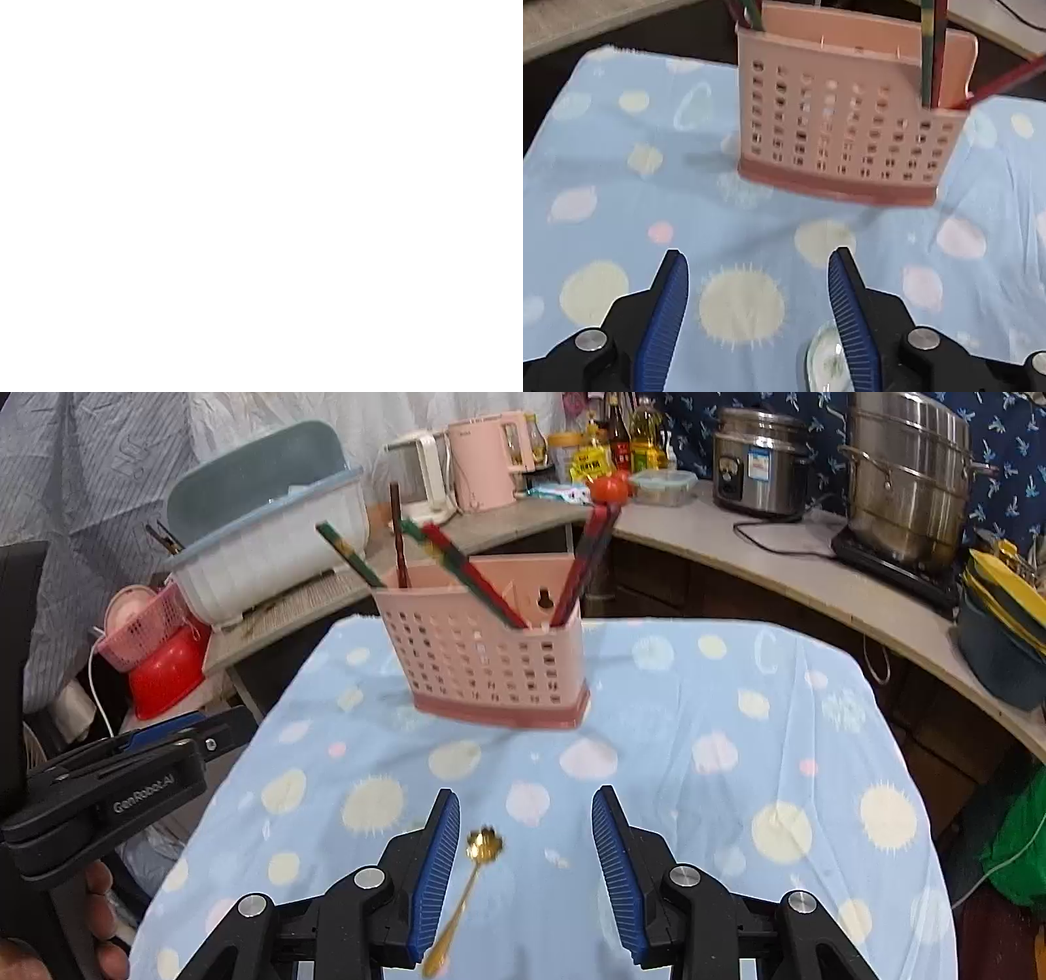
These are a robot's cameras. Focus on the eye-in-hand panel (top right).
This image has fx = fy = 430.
- the pink perforated utensil holder at column 846, row 121 width (real): 0.180 m.
- the blue spotted tablecloth at column 632, row 225 ↔ the counter at column 591, row 11 distance: 0.337 m.
